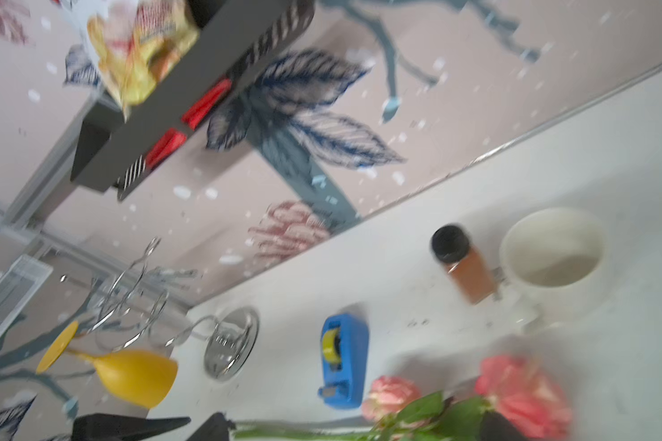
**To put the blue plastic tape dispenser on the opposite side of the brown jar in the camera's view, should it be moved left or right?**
Right

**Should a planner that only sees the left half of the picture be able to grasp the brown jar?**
No

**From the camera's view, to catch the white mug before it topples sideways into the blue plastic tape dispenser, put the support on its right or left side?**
Left

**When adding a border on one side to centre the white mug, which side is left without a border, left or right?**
Left

